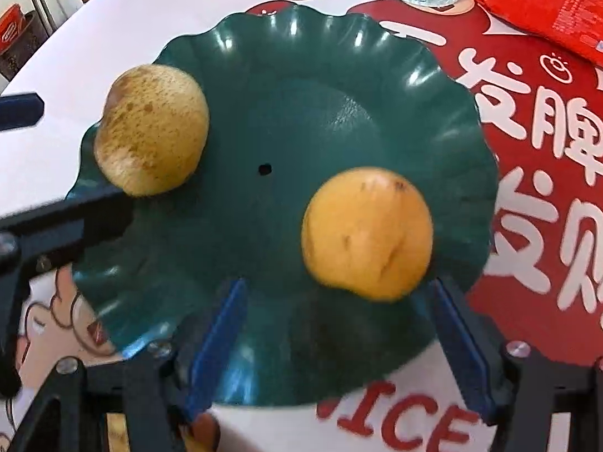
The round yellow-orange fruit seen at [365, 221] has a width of 5.1 centimeters.
